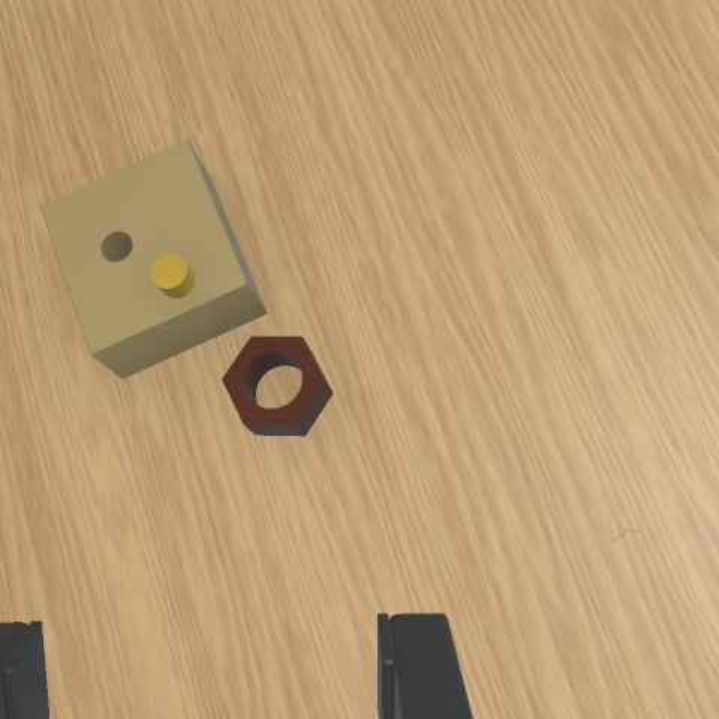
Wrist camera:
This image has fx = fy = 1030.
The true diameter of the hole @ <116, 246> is 1.2 centimetres.
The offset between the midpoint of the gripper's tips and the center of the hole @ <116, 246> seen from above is 17.2 centimetres.
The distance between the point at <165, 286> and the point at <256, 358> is 4.1 centimetres.
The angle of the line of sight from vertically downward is 20 degrees.
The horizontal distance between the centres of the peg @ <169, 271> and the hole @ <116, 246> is 2.8 centimetres.
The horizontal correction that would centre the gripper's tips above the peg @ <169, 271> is 14.8 centimetres.
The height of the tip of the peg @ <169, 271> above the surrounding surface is 0.9 centimetres.
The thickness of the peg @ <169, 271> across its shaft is 1.3 centimetres.
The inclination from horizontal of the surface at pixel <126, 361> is 90 degrees.
